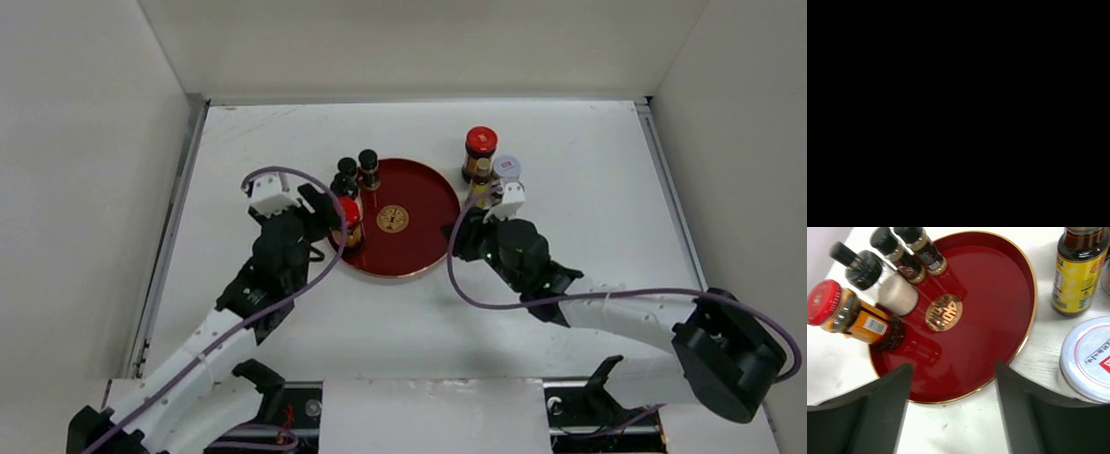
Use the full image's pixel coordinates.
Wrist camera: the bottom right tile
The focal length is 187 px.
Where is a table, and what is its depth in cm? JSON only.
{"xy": [963, 426], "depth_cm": 24.5}
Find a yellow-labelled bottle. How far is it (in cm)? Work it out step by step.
Pixel: (1074, 279)
Opposite edges: (1055, 268), (1100, 273)
Size in pixels = √((1100 - 1055)² + (273 - 268)²) = 45 px
Physical size ≈ 4.0 cm
Depth = focal length × physical size / size in pixels = 187 × 4.0 / 45 = 16.6 cm
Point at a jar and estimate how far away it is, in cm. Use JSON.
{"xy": [859, 321], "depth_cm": 26.0}
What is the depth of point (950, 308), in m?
0.32
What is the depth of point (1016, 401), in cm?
8.9
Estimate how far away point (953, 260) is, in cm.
35.1
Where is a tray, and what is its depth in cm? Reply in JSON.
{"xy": [996, 321], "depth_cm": 27.0}
